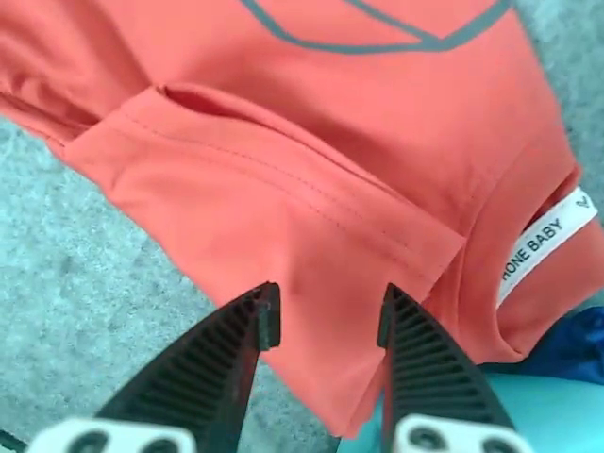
**Along the viewing direction, how far away is the white neck label located at [546, 247]? (Unit: inches) A rough figure will do.**
6 inches

**Say the depth of the point at [90, 333]. (Unit: inches) A rough figure will do.**
7 inches

**Please tell me the depth of the point at [469, 290] as seen from the camera. (Unit: inches) A rough figure will do.**
6 inches

**Need depth of the point at [78, 118] from the camera. (Unit: inches) A rough figure will do.**
6 inches

**Report the point-to-point distance between the point at [544, 54] and the point at [469, 290]. (Unit: inches) A rough figure will do.**
3 inches

